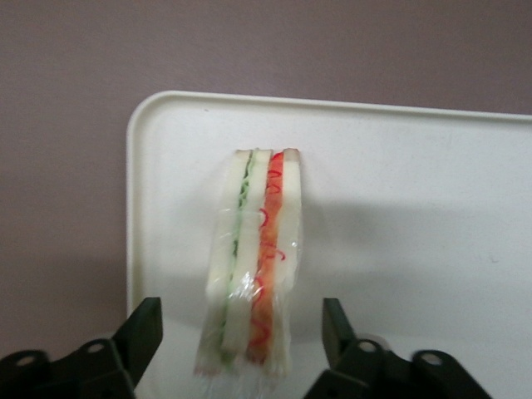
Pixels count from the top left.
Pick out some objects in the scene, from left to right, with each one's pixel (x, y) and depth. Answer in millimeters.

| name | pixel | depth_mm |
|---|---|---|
| plastic wrapped sandwich | [243, 348] | 156 |
| white tray | [419, 221] | 243 |

